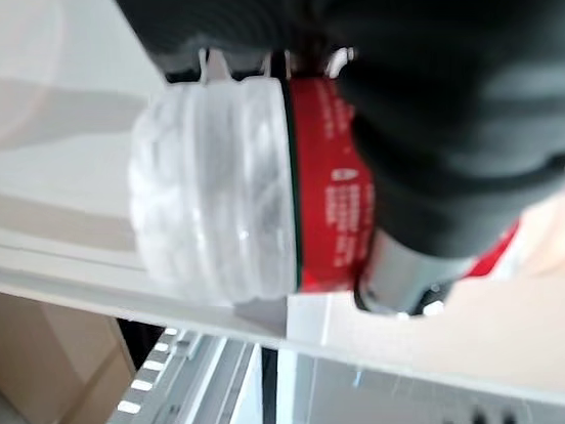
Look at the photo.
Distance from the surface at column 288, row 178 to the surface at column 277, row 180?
Straight line: 0.3 cm.
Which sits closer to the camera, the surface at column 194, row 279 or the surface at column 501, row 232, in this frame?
The surface at column 501, row 232 is the nearer one.
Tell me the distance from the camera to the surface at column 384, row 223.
Maybe 7.4 cm.
